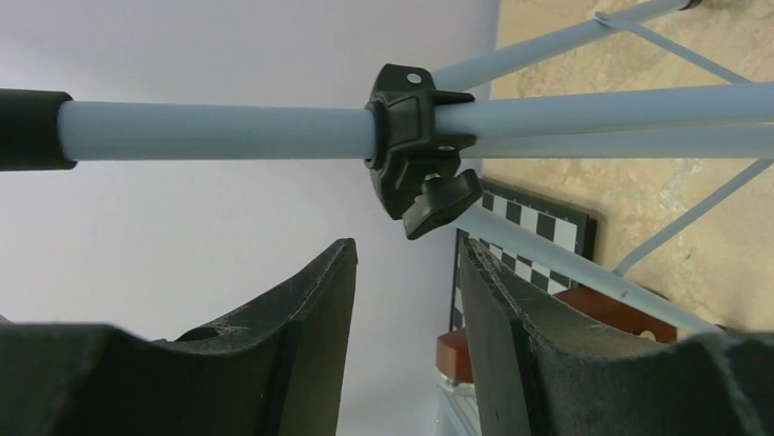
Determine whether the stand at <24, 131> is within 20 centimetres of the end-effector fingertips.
yep

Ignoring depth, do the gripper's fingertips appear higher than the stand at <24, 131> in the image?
nope

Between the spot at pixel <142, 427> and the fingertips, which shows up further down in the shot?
the spot at pixel <142, 427>

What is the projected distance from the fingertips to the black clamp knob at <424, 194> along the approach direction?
roughly 1.2 inches

